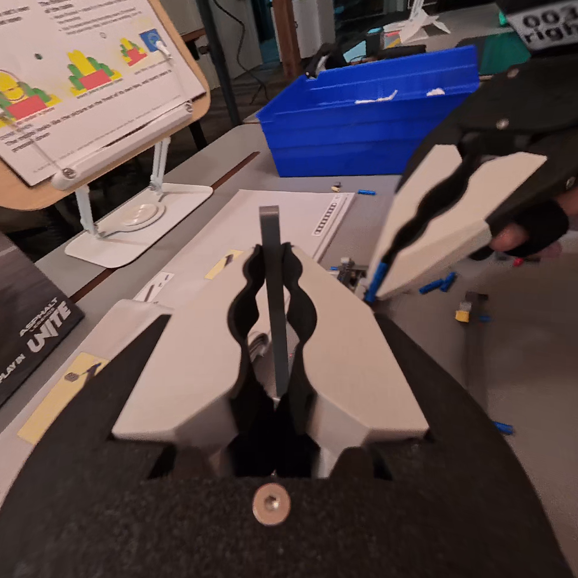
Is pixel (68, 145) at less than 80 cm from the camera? Yes.
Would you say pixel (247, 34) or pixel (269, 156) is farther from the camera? Pixel (247, 34).
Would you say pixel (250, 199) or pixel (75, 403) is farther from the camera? Pixel (250, 199).
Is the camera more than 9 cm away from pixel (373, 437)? No.
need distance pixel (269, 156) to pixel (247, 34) Approx. 578 cm.
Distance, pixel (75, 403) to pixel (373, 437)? Approx. 6 cm.
